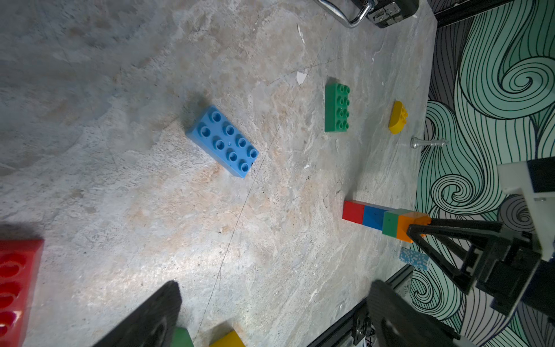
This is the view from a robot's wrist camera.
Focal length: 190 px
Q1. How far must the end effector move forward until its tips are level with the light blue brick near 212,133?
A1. About 10.8 cm.

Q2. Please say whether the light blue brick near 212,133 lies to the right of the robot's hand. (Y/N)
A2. N

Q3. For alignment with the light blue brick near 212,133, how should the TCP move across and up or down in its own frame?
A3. 5.4 cm to the left, then 4.3 cm up.

